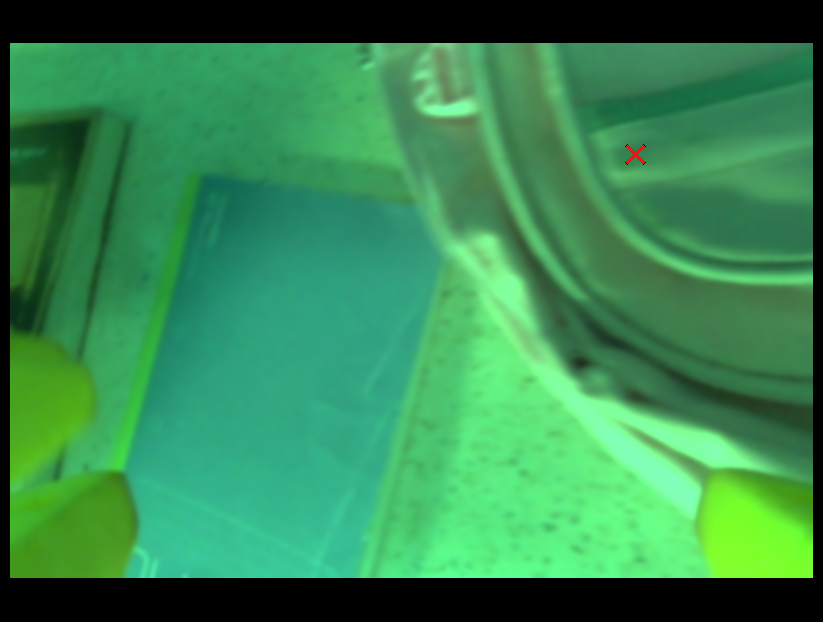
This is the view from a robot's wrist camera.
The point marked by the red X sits 10.7 cm from the gripper's fingertips.
